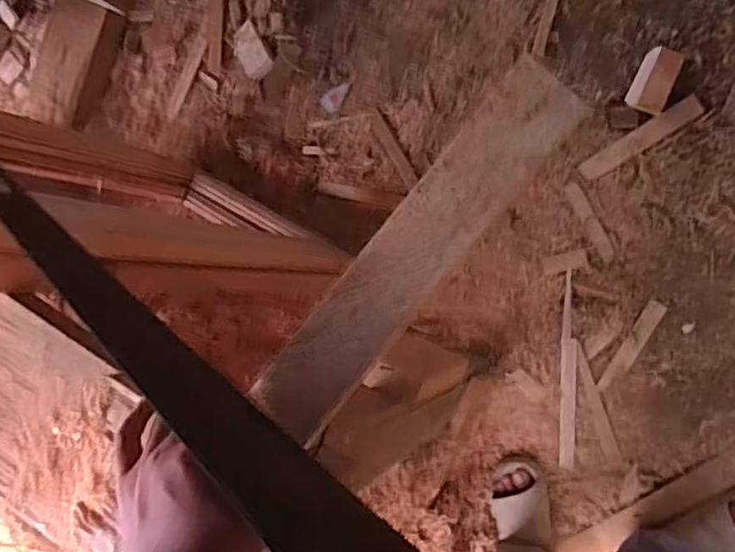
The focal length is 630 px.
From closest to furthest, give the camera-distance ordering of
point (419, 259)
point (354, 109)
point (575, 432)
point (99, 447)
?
point (419, 259), point (99, 447), point (575, 432), point (354, 109)

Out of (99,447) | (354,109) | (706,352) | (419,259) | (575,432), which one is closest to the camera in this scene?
(419,259)

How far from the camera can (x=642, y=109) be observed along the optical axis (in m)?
1.039

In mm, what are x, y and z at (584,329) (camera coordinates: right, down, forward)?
(389, 94, 1070)

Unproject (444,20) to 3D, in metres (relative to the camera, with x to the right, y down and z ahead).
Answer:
(0.151, -0.474, 1.186)

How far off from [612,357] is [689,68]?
51.4 cm

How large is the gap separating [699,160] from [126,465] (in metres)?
0.962

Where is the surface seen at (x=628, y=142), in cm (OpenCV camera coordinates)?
(45.8, -23.6, 104.7)

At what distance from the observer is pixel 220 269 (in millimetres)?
1184

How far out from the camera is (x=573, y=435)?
111.7 centimetres

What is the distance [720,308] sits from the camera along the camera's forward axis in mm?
993

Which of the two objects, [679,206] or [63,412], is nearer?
[63,412]

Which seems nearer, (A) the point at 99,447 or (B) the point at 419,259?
(B) the point at 419,259

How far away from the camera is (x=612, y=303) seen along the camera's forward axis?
105.3cm

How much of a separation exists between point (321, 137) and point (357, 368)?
0.900m

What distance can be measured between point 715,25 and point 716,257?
39.5 cm

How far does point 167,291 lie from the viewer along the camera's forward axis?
113.0 centimetres

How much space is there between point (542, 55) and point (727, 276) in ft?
1.676

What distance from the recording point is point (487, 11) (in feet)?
3.775

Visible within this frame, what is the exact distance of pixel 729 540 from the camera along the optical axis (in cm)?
96.9

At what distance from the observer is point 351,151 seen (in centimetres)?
125.0

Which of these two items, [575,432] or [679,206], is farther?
[575,432]

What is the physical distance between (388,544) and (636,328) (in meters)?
0.788
